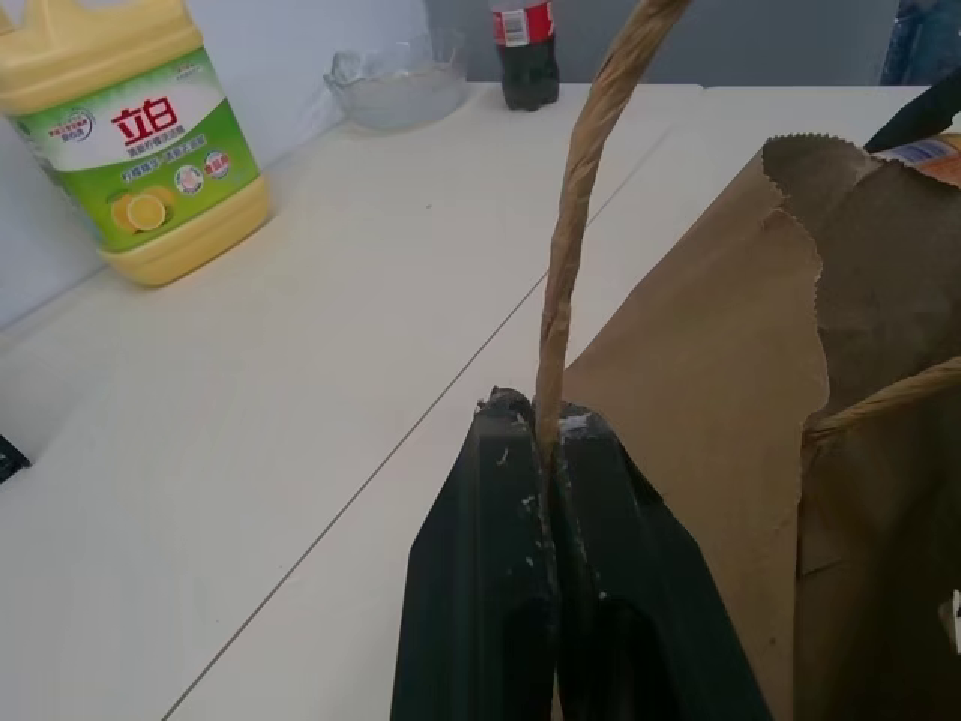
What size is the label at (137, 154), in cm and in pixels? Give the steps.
Actual span ≈ 13.5 cm
Endpoints: (61, 188), (232, 113)
Span in the image = √((232 - 61)² + (188 - 113)²) = 187 px
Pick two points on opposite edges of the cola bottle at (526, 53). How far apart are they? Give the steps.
Actual span ≈ 5.2 cm
Endpoints: (500, 56), (554, 51)
Span in the image = √((554 - 500)² + (56 - 51)²) = 54 px
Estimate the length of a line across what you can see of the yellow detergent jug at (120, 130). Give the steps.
Actual span ≈ 13.7 cm
Endpoints: (41, 165), (220, 87)
Span in the image = √((220 - 41)² + (165 - 87)²) = 195 px
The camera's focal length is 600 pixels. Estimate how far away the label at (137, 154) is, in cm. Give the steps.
Depth = focal length · actual span / span in the image = 600 · 13.5 / 187 = 43.3 cm
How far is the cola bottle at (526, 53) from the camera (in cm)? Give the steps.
Depth = focal length · actual span / span in the image = 600 · 5.2 / 54 = 57.8 cm
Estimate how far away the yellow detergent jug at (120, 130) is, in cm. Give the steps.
Depth = focal length · actual span / span in the image = 600 · 13.7 / 195 = 42.2 cm
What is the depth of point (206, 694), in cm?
22.6
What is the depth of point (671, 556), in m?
0.06
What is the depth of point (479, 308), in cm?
37.4
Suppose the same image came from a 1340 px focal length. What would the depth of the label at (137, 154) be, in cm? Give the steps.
Depth = focal length · actual span / span in the image = 1340 · 13.5 / 187 = 96.7 cm
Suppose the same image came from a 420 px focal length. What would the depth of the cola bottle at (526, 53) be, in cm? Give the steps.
Depth = focal length · actual span / span in the image = 420 · 5.2 / 54 = 40.4 cm
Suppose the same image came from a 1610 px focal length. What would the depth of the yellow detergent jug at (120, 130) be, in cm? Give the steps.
Depth = focal length · actual span / span in the image = 1610 · 13.7 / 195 = 113.1 cm
